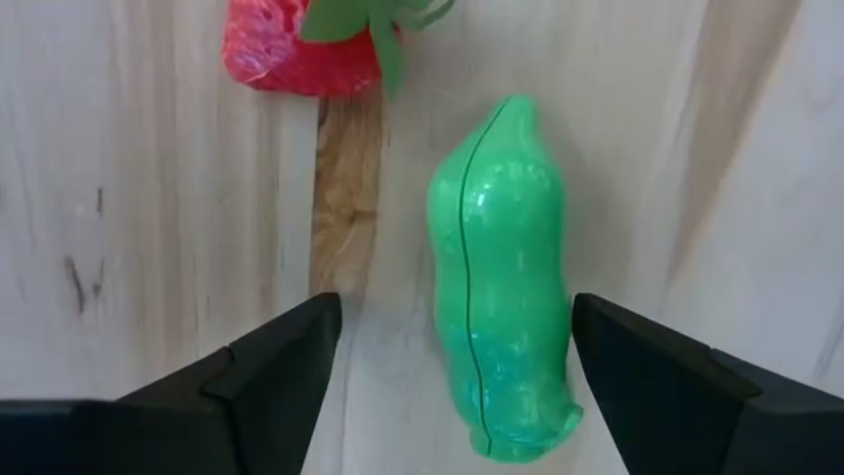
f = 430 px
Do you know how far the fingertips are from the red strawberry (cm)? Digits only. 7.1
